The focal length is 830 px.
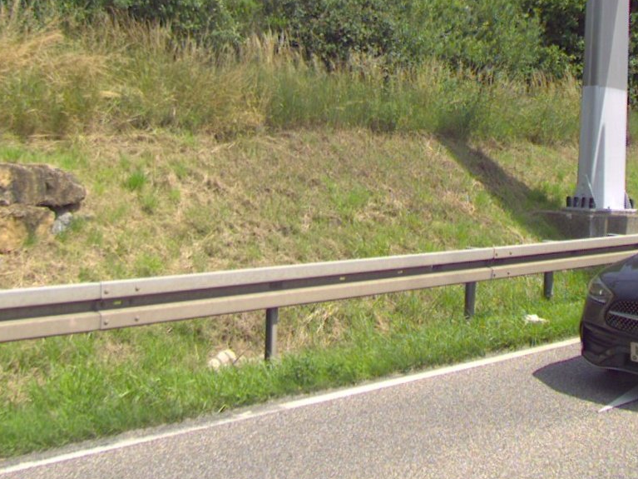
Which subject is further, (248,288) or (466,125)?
(466,125)

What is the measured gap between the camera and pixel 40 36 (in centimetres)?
1032

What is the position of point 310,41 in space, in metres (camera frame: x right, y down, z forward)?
(-0.14, -3.32, 14.18)

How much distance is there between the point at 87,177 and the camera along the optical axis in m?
9.36

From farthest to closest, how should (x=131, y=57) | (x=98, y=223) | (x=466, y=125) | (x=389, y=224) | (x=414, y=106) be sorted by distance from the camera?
(x=466, y=125)
(x=414, y=106)
(x=131, y=57)
(x=389, y=224)
(x=98, y=223)

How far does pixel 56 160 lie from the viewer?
9.13m

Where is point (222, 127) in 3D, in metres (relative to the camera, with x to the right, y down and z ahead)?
(-1.32, -1.48, 11.25)

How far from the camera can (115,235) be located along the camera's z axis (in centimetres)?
871

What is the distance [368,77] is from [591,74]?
11.5 feet

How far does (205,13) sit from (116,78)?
209cm

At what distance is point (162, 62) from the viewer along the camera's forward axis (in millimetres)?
12044

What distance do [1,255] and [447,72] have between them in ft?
32.0

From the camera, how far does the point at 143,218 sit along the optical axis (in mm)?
9203

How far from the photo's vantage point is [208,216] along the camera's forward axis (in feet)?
31.3

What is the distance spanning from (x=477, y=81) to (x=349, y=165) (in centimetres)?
612

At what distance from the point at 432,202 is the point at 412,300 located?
2.77 metres

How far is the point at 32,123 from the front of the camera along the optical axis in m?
9.74

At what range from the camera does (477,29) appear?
17.0 meters

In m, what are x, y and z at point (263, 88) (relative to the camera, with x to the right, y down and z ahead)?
(-0.84, -2.18, 12.31)

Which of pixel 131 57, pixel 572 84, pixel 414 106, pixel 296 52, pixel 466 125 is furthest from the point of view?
pixel 572 84

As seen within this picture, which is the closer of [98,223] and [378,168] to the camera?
[98,223]

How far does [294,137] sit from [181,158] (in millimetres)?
2080

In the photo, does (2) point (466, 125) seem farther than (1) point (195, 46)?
Yes
